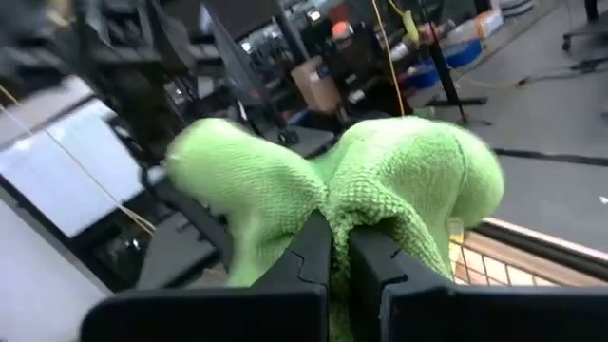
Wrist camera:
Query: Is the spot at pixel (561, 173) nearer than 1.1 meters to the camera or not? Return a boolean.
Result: False
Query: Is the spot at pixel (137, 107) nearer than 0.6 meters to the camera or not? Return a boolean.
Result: True
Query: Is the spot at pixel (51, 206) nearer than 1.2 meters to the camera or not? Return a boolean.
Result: False
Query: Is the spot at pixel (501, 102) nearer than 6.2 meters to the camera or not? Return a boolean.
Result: True
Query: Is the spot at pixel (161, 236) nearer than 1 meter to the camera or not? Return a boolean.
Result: False
